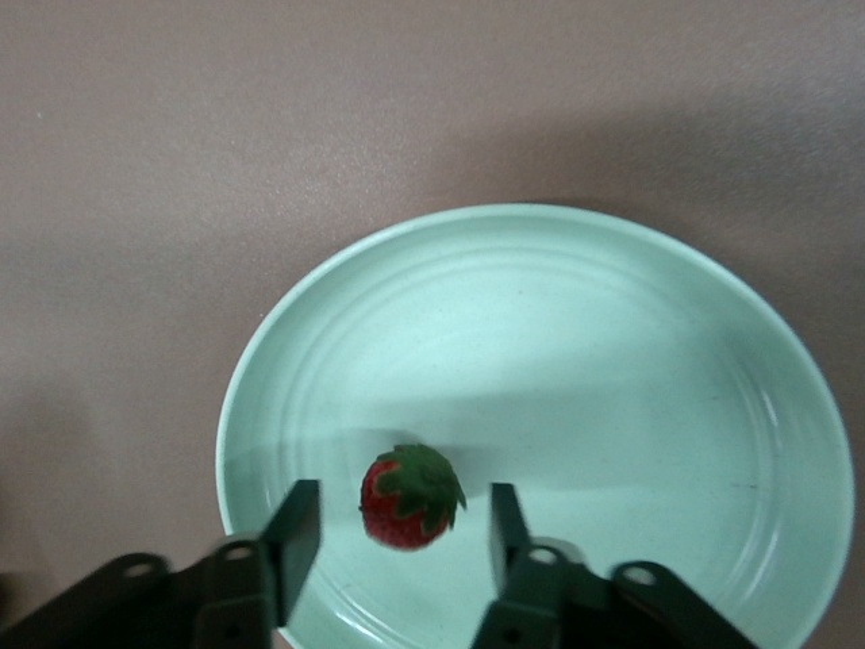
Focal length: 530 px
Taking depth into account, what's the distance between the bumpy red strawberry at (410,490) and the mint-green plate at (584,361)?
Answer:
The distance is about 0.073 meters.
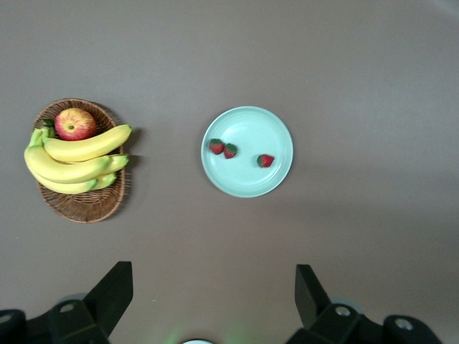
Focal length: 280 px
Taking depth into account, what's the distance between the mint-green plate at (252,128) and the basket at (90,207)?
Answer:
The distance is about 0.426 meters.
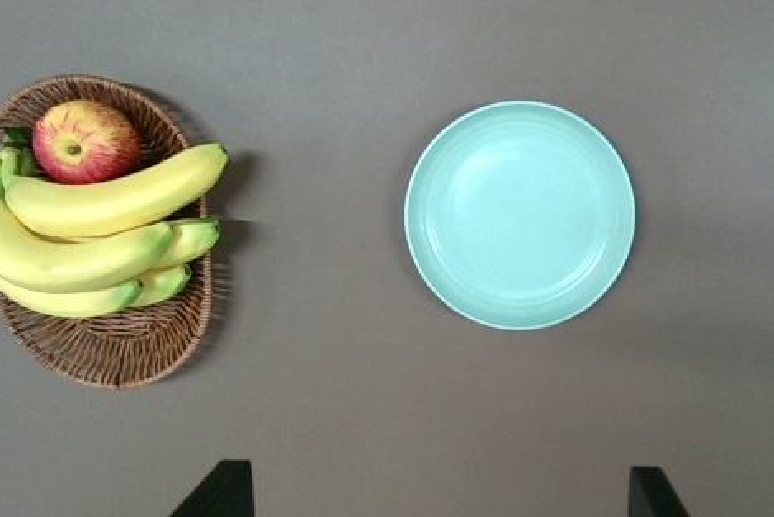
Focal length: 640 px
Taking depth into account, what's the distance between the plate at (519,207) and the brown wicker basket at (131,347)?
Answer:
The distance is about 0.390 meters.
